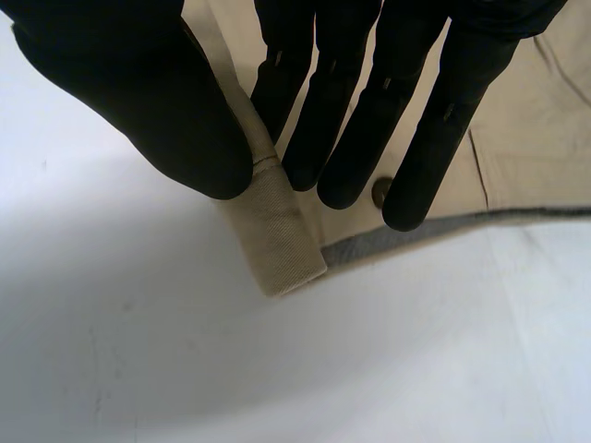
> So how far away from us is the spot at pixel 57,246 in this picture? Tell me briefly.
The depth is 0.155 m.
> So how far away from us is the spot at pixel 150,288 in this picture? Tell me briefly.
The depth is 0.163 m.
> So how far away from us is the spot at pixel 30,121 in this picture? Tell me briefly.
The depth is 0.163 m.
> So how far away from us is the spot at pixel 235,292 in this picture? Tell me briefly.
The depth is 0.175 m.
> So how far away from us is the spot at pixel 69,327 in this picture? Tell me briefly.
The depth is 0.150 m.
